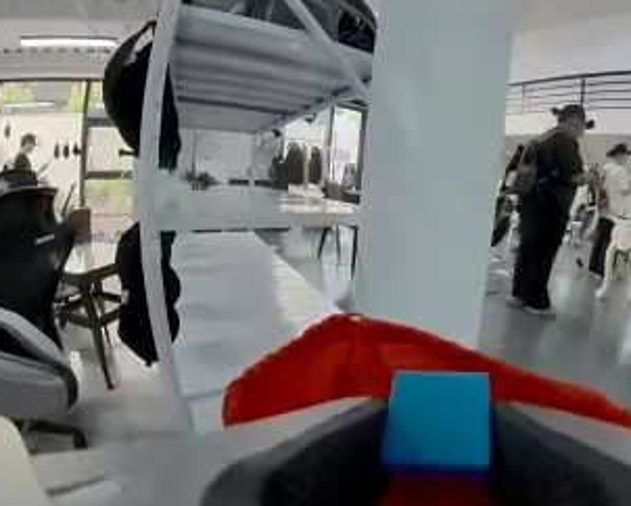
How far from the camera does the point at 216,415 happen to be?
2.404 ft

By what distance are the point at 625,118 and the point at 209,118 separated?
5.772 meters

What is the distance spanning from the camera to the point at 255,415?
0.453 feet

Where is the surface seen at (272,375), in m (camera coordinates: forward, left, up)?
(0.160, 0.023, -0.060)

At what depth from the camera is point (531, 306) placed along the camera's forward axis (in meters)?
1.979

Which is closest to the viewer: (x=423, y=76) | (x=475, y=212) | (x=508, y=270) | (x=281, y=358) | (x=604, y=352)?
(x=281, y=358)

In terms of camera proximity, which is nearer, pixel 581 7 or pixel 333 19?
pixel 333 19

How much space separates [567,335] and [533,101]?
209.00 inches

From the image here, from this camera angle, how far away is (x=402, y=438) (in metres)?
0.090

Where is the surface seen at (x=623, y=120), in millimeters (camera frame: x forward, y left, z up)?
(3211, -4746, 2272)

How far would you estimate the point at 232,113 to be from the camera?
64.70 inches

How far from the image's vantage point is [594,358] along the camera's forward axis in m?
1.238

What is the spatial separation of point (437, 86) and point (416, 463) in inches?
23.75

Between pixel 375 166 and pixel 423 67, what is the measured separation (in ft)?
0.759

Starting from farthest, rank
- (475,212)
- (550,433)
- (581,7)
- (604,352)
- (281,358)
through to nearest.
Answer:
(581,7) → (604,352) → (475,212) → (281,358) → (550,433)

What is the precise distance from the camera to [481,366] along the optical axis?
133 millimetres

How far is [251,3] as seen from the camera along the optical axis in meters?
0.779

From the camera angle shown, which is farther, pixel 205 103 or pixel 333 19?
pixel 205 103

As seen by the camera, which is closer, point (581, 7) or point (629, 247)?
point (629, 247)

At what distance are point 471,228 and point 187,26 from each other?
0.778 metres

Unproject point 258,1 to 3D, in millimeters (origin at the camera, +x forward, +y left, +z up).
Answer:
(721, 194, 623)

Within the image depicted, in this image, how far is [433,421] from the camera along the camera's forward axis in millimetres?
90

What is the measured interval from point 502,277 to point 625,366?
5.317 feet
